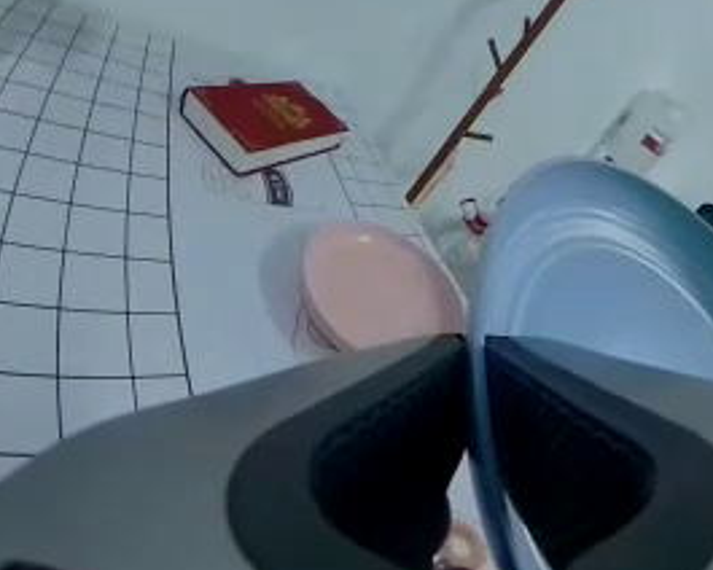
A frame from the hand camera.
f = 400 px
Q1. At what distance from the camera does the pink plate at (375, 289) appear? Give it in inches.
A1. 23.3 inches

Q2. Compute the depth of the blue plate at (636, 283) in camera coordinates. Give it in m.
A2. 0.160 metres

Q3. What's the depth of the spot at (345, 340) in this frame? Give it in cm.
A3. 48.8 centimetres

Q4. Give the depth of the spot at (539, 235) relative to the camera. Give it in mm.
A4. 149 millimetres

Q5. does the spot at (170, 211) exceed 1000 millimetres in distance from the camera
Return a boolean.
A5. false

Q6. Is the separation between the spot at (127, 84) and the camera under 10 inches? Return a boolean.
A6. false

